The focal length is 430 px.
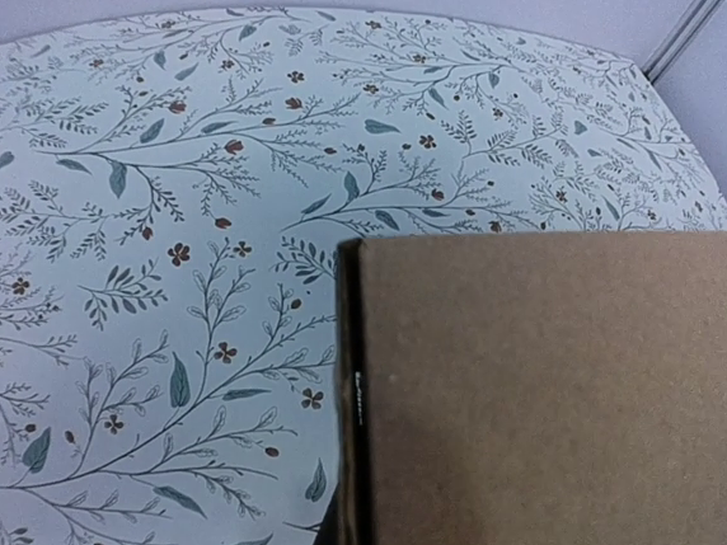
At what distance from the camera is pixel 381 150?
1.198ft

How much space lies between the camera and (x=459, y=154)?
384 mm

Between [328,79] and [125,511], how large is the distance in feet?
1.30

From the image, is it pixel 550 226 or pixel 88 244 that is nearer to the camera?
pixel 88 244

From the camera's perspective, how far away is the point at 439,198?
0.35 meters

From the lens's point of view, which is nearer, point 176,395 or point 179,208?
point 176,395

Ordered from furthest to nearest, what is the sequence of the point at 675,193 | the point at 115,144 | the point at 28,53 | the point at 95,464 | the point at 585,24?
the point at 585,24 → the point at 675,193 → the point at 28,53 → the point at 115,144 → the point at 95,464

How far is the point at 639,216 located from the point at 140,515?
0.53 metres

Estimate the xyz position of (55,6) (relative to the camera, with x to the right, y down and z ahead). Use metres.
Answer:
(-0.357, -0.306, 0.347)

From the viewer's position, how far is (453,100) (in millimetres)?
419

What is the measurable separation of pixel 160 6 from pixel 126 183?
263mm

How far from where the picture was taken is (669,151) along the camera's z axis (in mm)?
494

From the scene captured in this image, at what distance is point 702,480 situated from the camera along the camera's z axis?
4.4 centimetres

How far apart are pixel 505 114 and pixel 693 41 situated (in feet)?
1.62

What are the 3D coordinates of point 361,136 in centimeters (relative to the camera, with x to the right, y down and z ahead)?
(-0.2, -11.9, 36.8)

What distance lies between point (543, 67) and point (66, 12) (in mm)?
602

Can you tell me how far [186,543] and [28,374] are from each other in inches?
5.97

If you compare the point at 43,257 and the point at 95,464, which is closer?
the point at 95,464

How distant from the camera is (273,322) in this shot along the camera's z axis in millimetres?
280

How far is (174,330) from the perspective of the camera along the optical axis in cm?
26.3

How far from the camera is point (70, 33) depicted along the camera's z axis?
0.37 meters

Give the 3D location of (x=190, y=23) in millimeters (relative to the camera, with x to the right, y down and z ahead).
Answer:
(-193, -276, 400)

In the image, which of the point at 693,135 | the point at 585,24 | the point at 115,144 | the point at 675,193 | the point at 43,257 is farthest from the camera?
the point at 693,135
